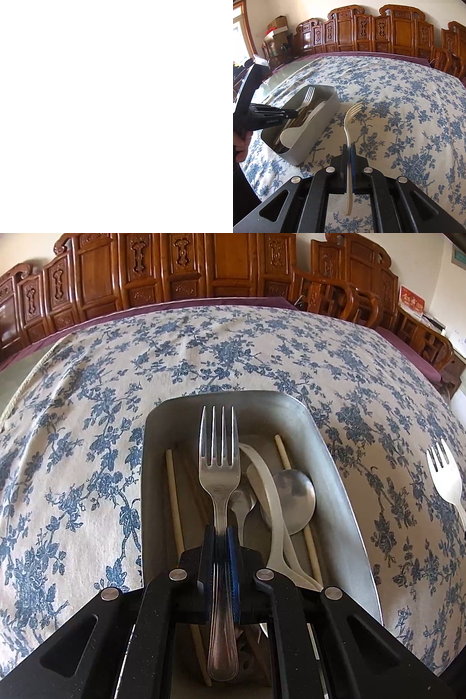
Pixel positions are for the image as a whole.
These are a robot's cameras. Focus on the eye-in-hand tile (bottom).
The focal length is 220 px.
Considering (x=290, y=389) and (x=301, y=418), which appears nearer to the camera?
(x=301, y=418)

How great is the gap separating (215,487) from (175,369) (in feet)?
0.69

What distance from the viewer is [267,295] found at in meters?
0.92

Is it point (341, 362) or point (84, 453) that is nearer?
point (84, 453)

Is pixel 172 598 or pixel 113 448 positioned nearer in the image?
pixel 172 598

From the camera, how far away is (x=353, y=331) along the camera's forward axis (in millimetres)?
465

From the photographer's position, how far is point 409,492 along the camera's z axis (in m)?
0.19

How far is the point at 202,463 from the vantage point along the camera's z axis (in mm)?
140

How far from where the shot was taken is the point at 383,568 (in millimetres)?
145

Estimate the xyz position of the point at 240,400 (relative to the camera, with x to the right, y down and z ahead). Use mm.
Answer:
(6, -52, 172)

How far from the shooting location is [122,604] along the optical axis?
0.196 feet

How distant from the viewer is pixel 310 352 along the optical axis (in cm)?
33.4

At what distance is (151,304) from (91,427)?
1.01 meters

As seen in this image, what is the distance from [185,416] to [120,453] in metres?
0.08

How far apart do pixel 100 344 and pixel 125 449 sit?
1.029ft

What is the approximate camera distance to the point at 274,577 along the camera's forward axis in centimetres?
7.6

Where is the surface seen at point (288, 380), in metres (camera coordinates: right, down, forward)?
(0.074, -0.115, 0.273)
